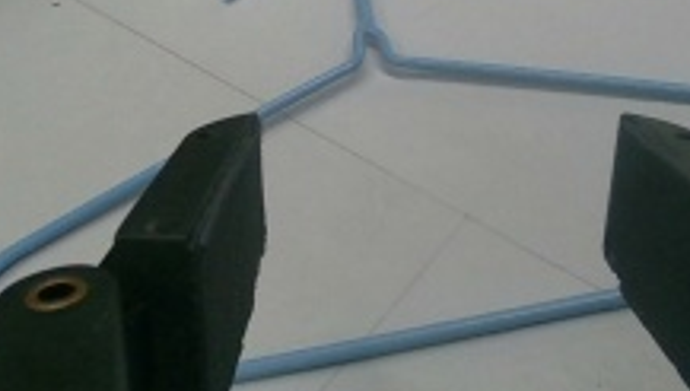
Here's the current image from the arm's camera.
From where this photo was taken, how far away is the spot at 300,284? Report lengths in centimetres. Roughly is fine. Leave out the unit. 19
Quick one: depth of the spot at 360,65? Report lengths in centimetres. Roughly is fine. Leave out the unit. 24
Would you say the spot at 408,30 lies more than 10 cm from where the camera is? yes
